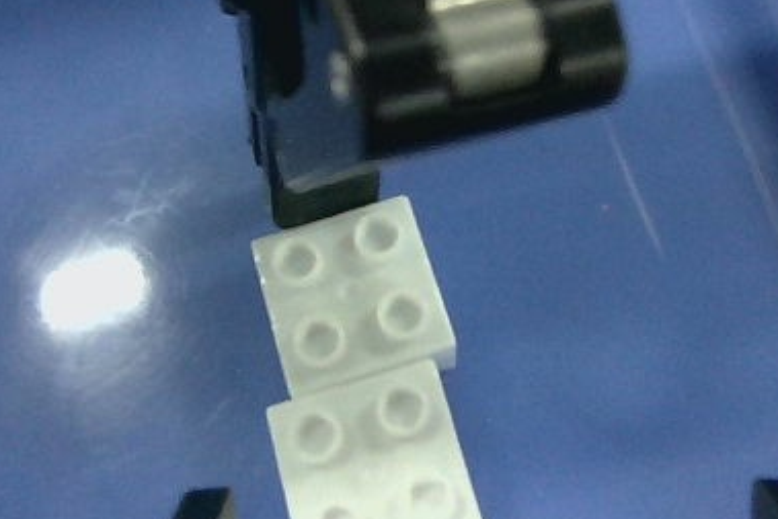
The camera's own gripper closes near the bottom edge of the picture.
To reach the white block at (370, 464), the hand has to go left.
In the pointing direction, the distance still to close between the jaws and the white block at (370, 464) is 7mm.
